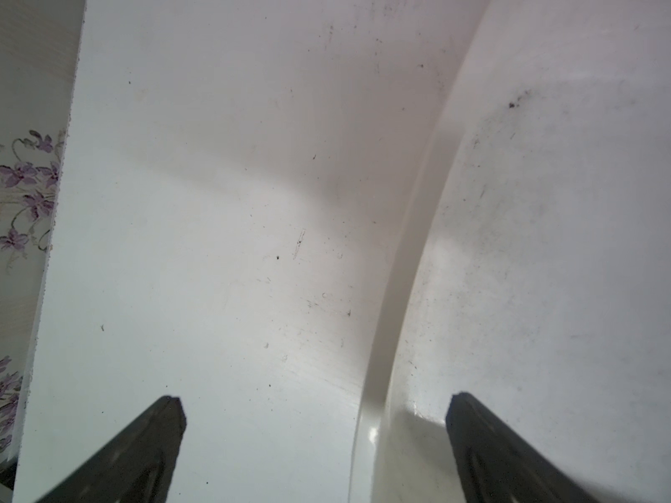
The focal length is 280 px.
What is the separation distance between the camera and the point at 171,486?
0.212m

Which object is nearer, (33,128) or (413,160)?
(413,160)

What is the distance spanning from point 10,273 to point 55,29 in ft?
0.667

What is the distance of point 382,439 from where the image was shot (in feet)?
0.614

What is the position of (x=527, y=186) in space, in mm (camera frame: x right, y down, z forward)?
(104, -33, 161)

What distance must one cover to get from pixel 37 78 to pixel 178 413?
0.972 ft

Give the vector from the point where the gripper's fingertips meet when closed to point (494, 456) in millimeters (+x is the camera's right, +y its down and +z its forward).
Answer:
(46, 0, -20)

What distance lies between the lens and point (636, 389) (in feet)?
0.542

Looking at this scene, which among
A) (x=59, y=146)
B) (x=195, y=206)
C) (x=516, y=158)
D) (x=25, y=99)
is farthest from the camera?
(x=59, y=146)

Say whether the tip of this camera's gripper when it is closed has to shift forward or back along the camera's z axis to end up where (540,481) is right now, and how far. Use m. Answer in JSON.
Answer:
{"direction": "back", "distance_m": 0.033}

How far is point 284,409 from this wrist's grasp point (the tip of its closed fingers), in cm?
11.5

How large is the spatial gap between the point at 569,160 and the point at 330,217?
0.131m

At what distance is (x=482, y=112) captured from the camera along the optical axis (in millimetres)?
160

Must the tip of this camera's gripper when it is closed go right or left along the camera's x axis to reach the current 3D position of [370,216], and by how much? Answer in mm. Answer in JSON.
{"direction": "right", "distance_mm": 27}

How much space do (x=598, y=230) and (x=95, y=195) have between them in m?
0.318

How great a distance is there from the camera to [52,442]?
22.4 centimetres

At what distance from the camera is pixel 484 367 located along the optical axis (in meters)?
0.174

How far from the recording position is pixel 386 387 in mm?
183

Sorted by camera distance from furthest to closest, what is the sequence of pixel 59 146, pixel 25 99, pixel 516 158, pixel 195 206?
1. pixel 59 146
2. pixel 25 99
3. pixel 195 206
4. pixel 516 158

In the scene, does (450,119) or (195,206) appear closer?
(450,119)

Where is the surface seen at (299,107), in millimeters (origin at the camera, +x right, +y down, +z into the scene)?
(-23, -83, 171)

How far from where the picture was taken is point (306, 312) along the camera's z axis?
7.25 inches

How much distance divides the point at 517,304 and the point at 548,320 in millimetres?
18

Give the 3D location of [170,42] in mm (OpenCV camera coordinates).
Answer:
(-109, -128, 176)

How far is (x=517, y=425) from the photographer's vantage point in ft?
0.576

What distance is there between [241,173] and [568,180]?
0.614ft

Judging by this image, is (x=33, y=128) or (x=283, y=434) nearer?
(x=283, y=434)
